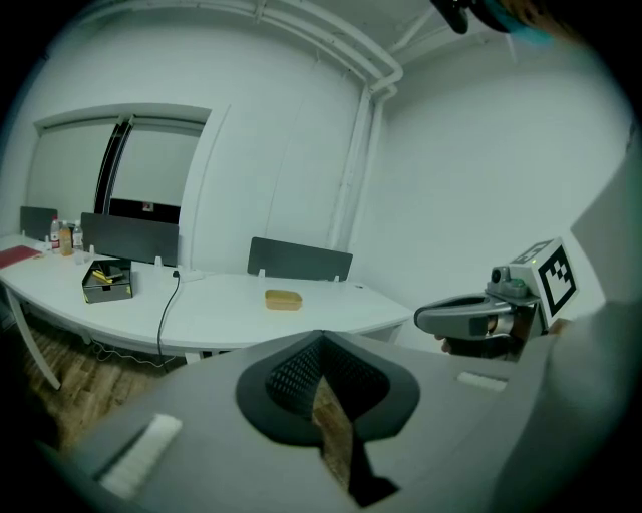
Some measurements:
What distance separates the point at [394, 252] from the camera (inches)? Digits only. 45.9
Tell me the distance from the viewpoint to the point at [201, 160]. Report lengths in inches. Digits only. 26.9
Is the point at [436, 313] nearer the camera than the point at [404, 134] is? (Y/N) Y
